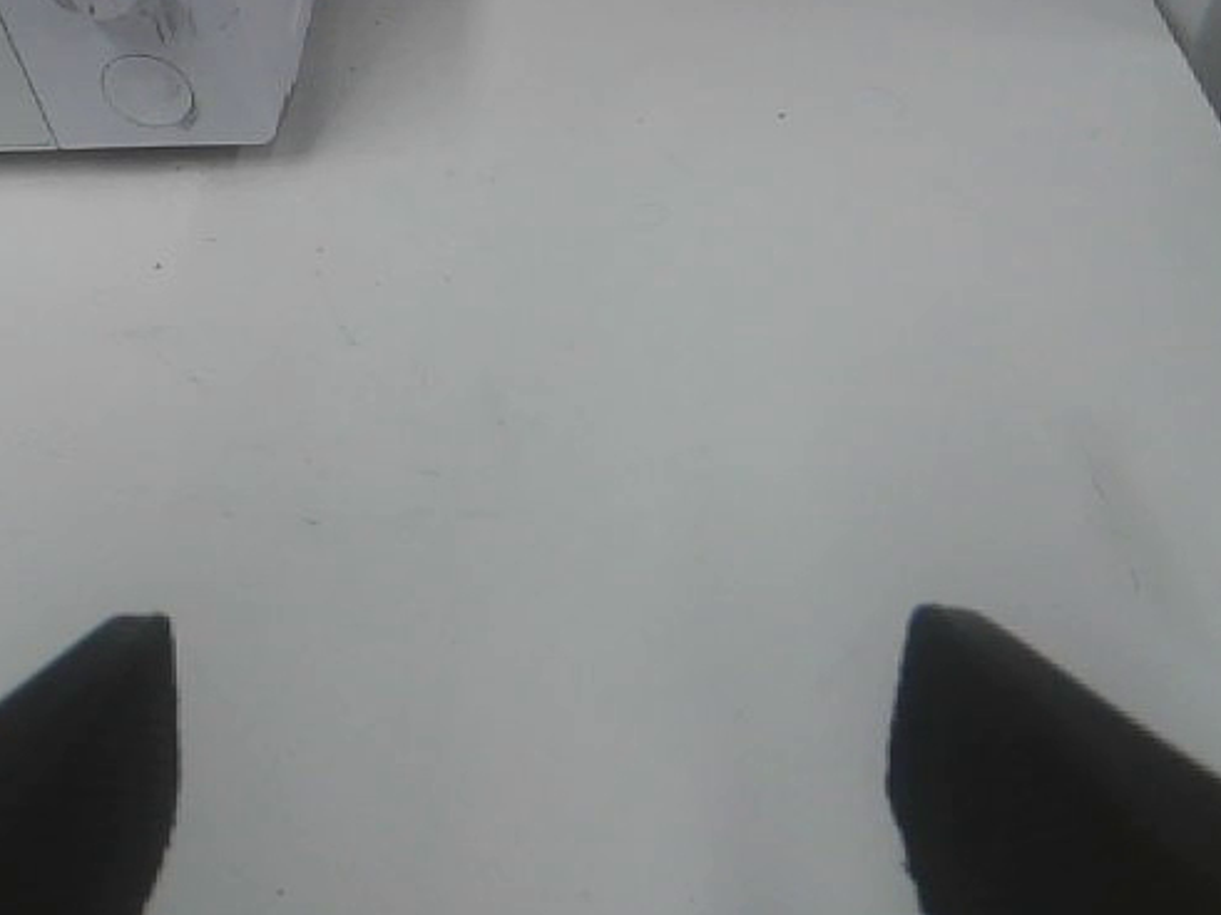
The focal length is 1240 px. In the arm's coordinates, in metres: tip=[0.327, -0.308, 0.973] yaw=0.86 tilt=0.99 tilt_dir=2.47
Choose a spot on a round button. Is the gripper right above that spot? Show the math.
Round button: pixel (142, 90)
Where the gripper would land: below the picture
Error right in the picture: about -0.161 m
Error up in the picture: about 0.343 m
Picture right, in the arm's axes = (cos(yaw), sin(yaw)) = (cos(0.86), sin(0.86)) = (0.652, 0.758)
Picture up, in the arm's axes = (-sin(yaw), cos(yaw)) = (-0.758, 0.652)
Move = error right * picture right + error up * picture up = -0.161 * (0.652, 0.758) + 0.343 * (-0.758, 0.652) = (-0.365, 0.102) m
Goal = tip + move = (0.327, -0.308) + (-0.365, 0.102) = (-0.038, -0.206) m
Distance to move = sqrt((-0.365)^2 + 0.102^2) = 0.379 m
Lined up (within 0.02 m)? 0.379 >= 0.02, so no
